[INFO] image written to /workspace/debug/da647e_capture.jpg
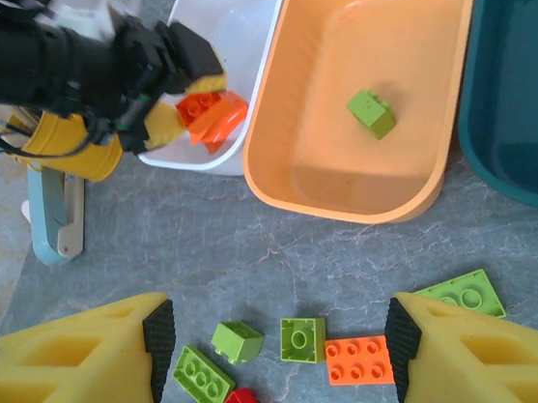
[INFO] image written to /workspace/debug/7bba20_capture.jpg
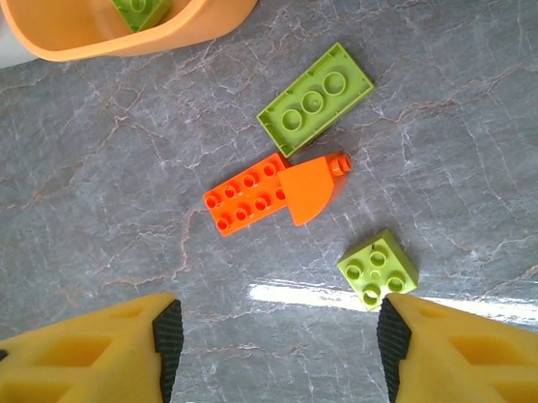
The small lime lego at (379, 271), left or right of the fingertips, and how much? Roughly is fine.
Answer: right by 0.05 meters
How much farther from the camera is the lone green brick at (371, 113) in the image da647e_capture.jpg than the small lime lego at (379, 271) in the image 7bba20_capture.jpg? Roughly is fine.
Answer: 0.10 meters
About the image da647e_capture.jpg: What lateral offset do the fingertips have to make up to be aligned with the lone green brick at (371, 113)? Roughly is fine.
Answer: right by 0.08 meters
